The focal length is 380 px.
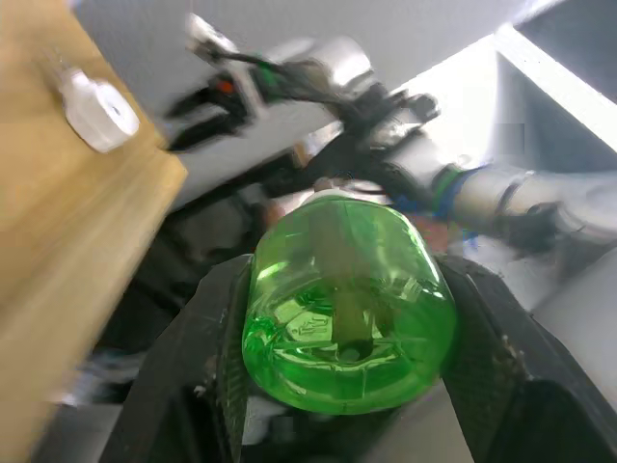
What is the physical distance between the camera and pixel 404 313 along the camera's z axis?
0.231 ft

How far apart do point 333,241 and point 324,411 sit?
0.123 ft

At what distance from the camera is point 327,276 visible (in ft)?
0.231

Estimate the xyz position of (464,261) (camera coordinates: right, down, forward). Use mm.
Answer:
(35, 7, 84)

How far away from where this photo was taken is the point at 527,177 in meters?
0.295

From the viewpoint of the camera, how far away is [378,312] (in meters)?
0.071

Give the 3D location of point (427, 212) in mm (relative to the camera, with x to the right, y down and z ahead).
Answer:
(111, -16, 342)

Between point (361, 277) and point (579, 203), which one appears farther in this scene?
point (579, 203)

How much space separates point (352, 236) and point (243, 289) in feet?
0.083

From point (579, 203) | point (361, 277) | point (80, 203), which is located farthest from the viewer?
point (80, 203)

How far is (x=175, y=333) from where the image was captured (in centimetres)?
6.7

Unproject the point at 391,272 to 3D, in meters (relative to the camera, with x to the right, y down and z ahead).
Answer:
(0.016, 0.008, 0.070)

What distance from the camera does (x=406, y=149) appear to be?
0.337 m

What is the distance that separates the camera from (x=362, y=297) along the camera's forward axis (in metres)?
0.070

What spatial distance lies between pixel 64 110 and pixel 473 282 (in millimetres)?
479

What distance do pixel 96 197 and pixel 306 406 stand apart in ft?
1.322

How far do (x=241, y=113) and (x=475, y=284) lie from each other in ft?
1.087

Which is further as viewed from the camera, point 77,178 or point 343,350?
point 77,178

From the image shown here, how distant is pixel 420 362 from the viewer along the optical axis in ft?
0.247

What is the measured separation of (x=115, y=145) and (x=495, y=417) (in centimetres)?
48.4

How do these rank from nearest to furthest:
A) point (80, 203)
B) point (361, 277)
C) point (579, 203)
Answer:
point (361, 277) < point (579, 203) < point (80, 203)

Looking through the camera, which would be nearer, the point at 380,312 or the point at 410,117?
the point at 380,312

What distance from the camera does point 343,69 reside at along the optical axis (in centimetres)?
31.6
